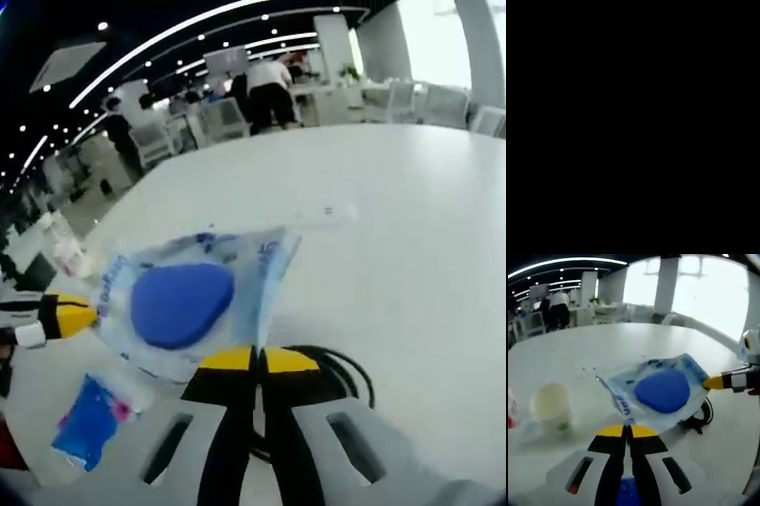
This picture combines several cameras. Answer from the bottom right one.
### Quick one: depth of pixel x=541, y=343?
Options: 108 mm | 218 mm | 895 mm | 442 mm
442 mm

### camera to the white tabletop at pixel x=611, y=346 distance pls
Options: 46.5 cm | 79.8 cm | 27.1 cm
46.5 cm

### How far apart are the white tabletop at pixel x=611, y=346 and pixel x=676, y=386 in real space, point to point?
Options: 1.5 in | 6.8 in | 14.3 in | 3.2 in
14.3 in

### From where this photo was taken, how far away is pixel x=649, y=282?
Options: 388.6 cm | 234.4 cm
234.4 cm

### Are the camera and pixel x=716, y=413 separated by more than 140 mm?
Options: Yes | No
Yes

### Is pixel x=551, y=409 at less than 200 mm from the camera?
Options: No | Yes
Yes

